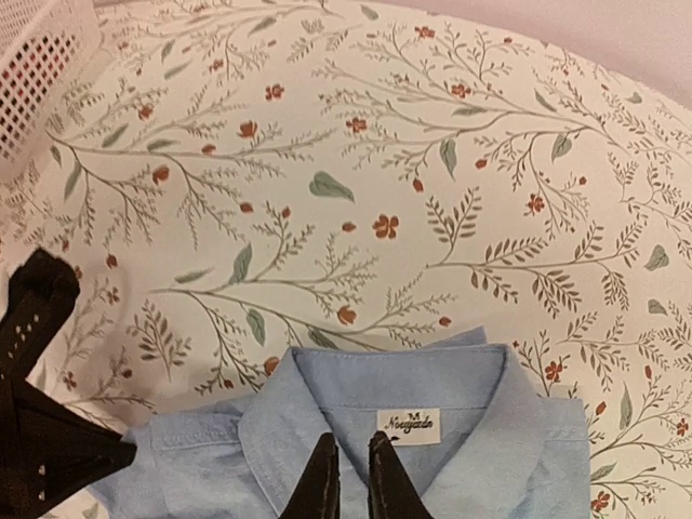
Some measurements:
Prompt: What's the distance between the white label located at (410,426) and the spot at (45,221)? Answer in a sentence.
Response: Going straight from the white label located at (410,426) to the spot at (45,221) covers 327 mm.

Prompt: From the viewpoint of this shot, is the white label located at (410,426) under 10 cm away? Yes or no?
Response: no

